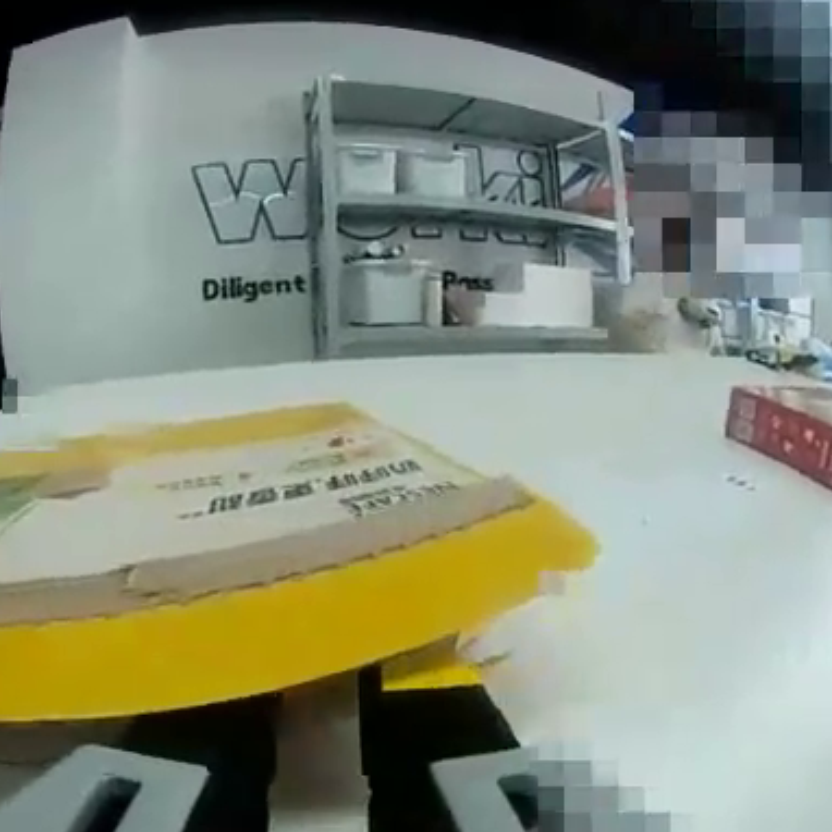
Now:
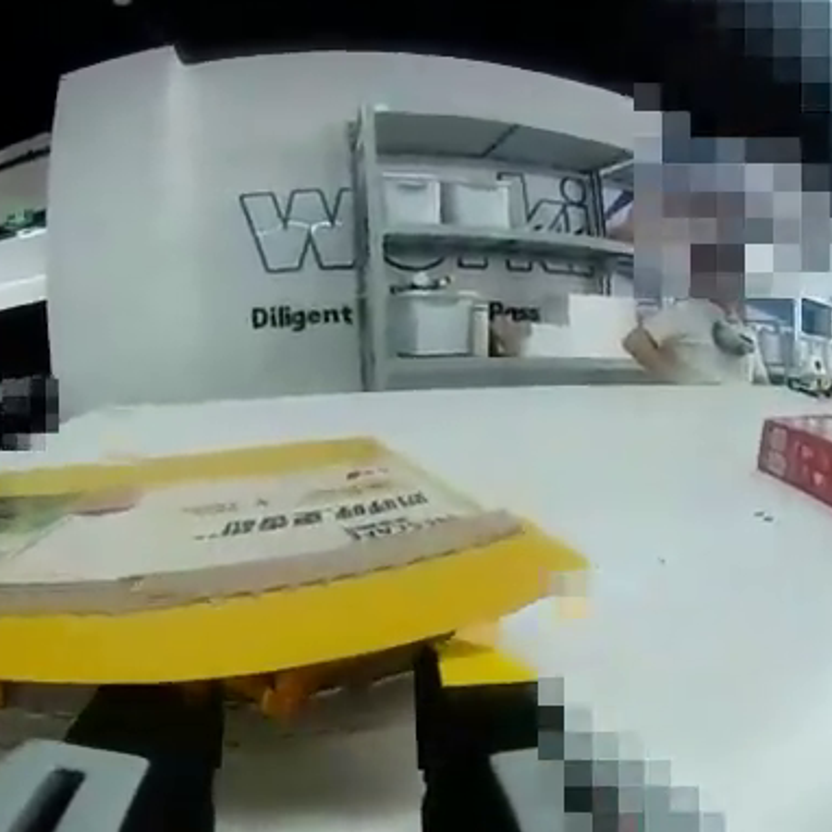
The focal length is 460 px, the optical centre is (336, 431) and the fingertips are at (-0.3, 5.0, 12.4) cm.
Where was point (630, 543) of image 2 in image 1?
[614, 507]
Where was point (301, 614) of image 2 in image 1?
[327, 605]
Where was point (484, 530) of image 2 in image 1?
[490, 499]
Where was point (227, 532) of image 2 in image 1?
[213, 509]
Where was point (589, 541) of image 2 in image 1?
[584, 509]
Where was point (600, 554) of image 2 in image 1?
[596, 523]
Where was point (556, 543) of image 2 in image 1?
[563, 513]
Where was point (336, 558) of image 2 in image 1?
[338, 536]
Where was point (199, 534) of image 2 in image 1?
[182, 513]
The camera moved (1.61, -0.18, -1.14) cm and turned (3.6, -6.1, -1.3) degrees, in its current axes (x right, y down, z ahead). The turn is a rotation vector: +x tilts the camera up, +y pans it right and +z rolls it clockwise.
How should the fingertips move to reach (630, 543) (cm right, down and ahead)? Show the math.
Same point in image 1: (614, 507)
Lens distortion: too large to triangulate
Depth ≈ 22.4 cm
Right of the camera ≈ 17.4 cm
Down from the camera ≈ 6.6 cm
From the fingertips = (right, down, depth) − fingertips = (17.4, 6.6, 22.4) − (-0.3, 5.0, 12.4) = (17.7, 1.6, 10.0) cm
Is that point where the fingertips would close? no
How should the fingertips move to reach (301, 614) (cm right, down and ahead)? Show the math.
Same point in image 1: (327, 605)
Lens distortion: small
Without the rotation = (327, 605) rotated by (-3.6, 6.1, 1.3) degrees = (372, 640)
Parallax in x = 372 − 301 = 71 px
Pixels from centre = 372 − 336 = 36 px
Depth = (focal length × move right − pixels from centre × move ahead) ÷ parallax = (460 × 1.61 − 36 × (-1.14)) ÷ 71 = (740.6 − (-41.04)) ÷ 71 = 781.64 ÷ 71 = 11.0 cm
Right of the camera ≈ -0.9 cm
Down from the camera ≈ 4.7 cm
From the fingertips = (right, down, depth) − fingertips = (-0.9, 4.7, 11.0) − (-0.3, 5.0, 12.4) = (-0.6, -0.3, -1.4) cm
Is that point where the fingertips would close? yes
